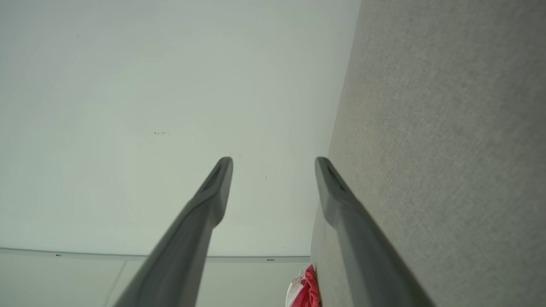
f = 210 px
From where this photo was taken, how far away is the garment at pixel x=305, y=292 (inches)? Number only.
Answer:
22.2
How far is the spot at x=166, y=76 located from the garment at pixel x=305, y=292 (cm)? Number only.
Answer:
70.5
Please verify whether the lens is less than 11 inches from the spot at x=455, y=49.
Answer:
Yep.
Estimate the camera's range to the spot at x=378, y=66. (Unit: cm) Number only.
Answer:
24.7
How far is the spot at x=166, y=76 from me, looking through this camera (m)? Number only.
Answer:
0.570
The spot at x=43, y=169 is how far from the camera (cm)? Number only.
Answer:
77.5
